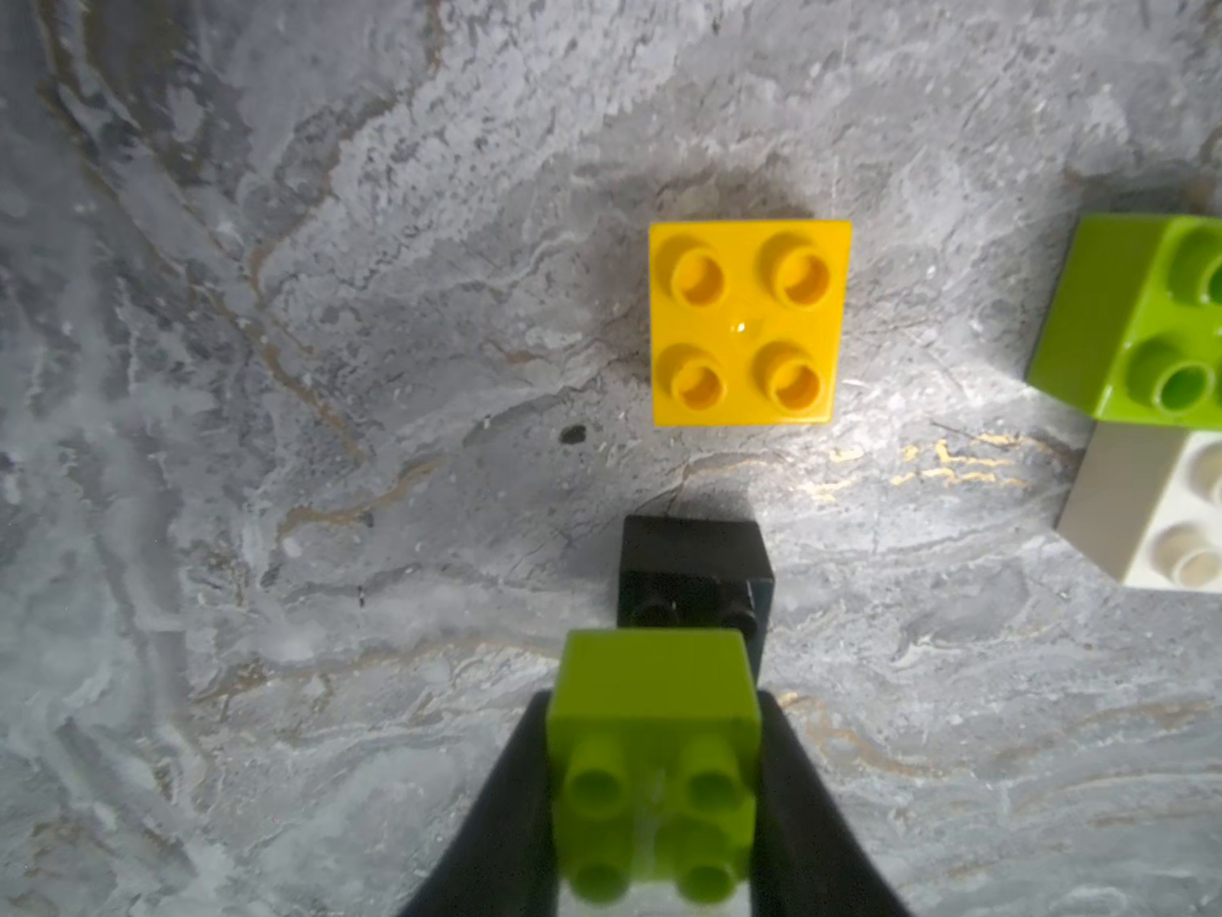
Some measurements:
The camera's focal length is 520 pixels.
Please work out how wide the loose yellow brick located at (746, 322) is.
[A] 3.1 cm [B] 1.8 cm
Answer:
A
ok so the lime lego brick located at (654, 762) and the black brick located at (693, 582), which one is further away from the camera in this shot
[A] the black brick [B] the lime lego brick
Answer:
A
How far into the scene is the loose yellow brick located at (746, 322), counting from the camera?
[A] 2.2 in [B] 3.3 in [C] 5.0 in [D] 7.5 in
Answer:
B
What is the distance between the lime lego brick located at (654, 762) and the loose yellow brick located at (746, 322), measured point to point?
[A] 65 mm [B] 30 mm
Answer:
A
